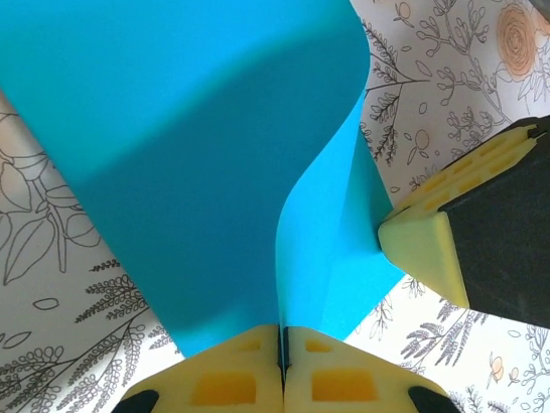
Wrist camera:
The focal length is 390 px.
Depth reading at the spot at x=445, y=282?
0.130 m
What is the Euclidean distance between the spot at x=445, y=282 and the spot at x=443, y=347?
0.073 m
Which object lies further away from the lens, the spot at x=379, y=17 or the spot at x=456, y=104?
The spot at x=456, y=104
